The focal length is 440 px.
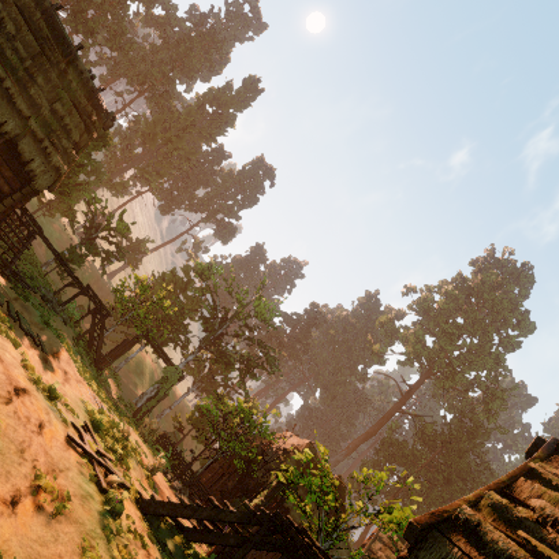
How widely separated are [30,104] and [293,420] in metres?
65.1

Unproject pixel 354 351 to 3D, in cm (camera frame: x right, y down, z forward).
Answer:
(1120, 1082, 7124)

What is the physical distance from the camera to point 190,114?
5358 centimetres

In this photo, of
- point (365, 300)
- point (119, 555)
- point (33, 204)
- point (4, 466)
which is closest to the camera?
point (4, 466)

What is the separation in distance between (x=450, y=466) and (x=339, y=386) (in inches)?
668

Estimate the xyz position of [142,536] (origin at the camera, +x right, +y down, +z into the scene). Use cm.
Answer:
(-258, 471, 837)

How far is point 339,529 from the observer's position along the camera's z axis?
12.5m

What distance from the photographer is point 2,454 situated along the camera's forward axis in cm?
626

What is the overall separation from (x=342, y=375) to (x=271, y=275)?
19.9m

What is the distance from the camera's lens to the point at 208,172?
61.5 metres

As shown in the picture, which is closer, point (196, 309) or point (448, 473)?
point (196, 309)

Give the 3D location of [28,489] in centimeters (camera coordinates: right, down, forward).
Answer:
(-366, 301, 626)

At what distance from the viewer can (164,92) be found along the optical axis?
5089 centimetres

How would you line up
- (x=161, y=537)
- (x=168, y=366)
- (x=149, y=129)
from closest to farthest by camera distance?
(x=161, y=537), (x=168, y=366), (x=149, y=129)

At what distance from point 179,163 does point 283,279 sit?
2970 centimetres

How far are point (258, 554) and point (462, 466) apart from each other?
41450 mm

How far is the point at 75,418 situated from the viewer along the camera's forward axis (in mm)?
10690

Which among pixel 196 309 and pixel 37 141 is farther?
pixel 196 309

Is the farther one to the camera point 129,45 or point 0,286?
point 129,45

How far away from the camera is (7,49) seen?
44.4 feet

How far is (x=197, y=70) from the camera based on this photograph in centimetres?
5603

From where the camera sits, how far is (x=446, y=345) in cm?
5817

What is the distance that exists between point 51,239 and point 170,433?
22.3m
